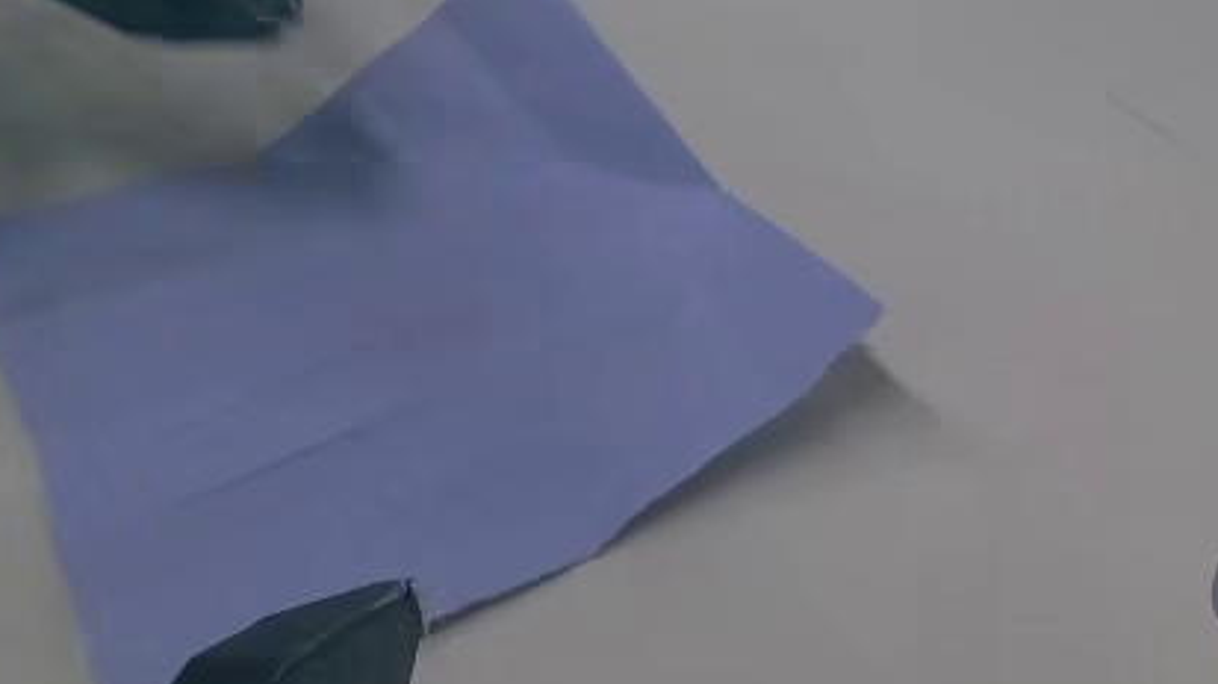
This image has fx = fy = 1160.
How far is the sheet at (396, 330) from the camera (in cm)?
21.6
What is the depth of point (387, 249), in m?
0.23
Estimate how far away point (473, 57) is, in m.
0.26
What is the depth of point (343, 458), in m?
0.20
